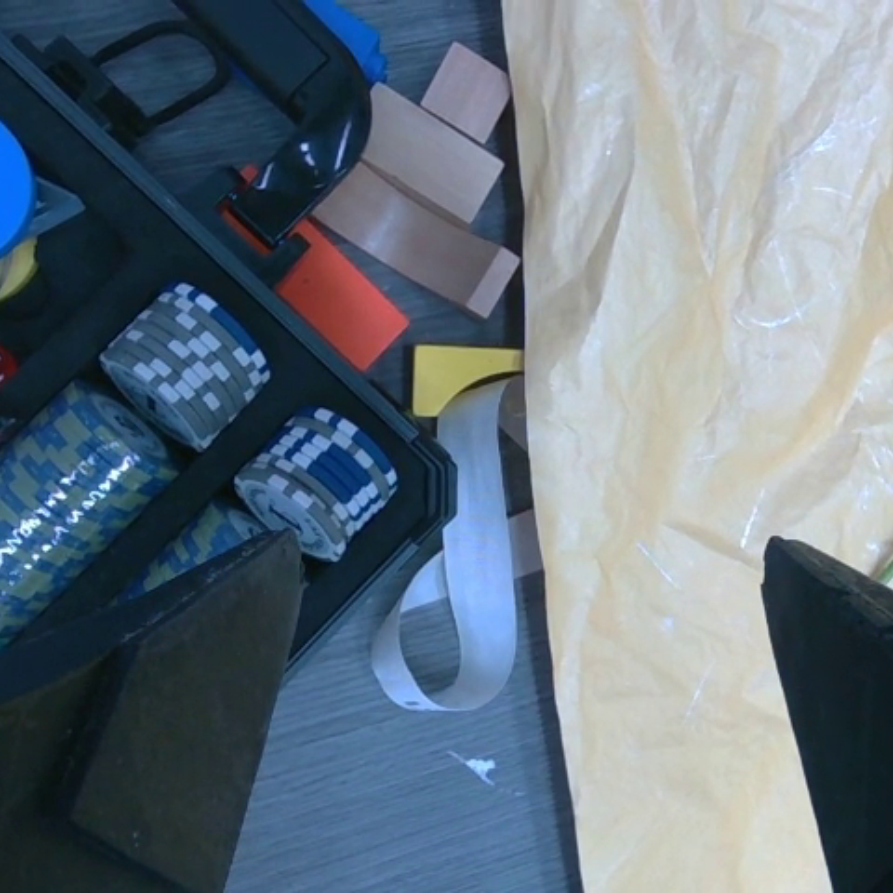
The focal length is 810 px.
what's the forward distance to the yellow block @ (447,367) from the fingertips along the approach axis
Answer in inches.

Approx. 4.7 inches.

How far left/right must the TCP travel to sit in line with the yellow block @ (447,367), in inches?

Left 1.2 inches.

